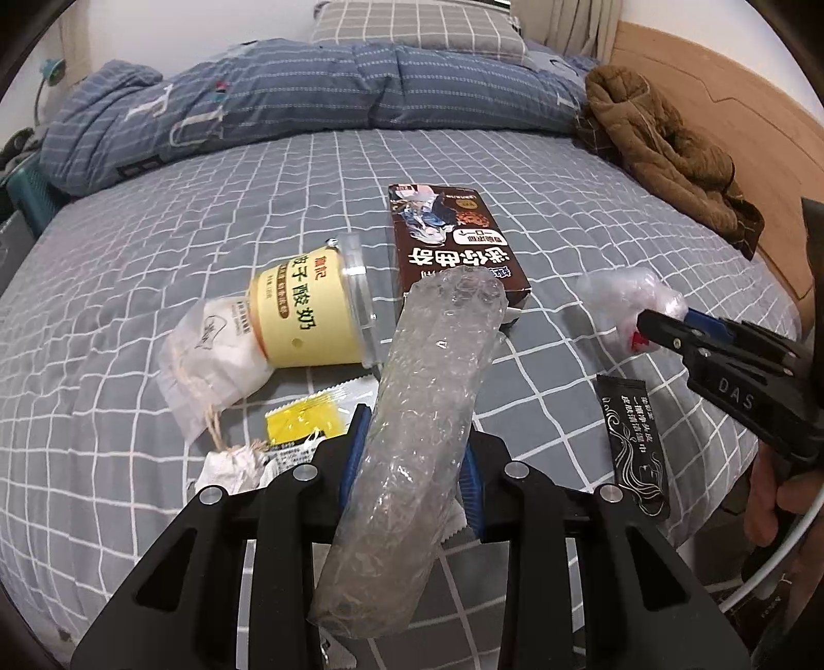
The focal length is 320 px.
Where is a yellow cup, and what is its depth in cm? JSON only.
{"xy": [313, 315], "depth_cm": 16.3}
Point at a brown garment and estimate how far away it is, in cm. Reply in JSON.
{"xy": [650, 161], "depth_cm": 51.3}
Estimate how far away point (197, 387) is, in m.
0.17
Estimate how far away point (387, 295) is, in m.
0.26
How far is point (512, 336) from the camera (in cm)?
23.7
